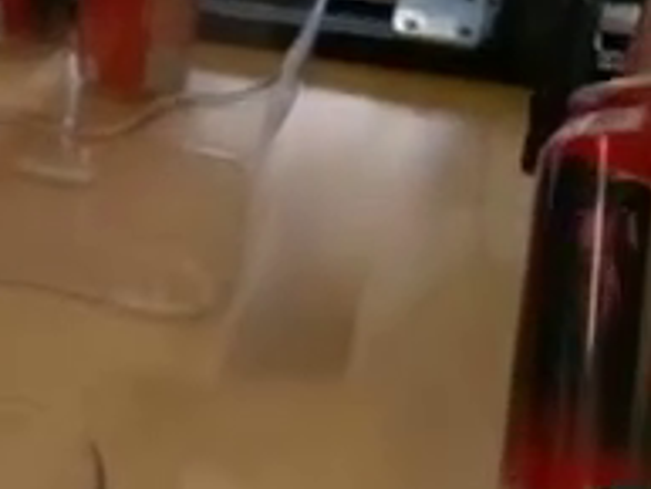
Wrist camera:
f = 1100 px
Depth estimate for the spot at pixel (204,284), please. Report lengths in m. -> ~0.467 m
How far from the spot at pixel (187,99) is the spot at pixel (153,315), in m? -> ~0.188 m
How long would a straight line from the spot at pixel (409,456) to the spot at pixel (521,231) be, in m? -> ~0.169 m
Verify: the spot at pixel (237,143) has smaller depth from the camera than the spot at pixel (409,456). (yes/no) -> no
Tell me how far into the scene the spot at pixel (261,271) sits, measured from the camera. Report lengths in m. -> ~0.480 m
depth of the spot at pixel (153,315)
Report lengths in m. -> ~0.444 m
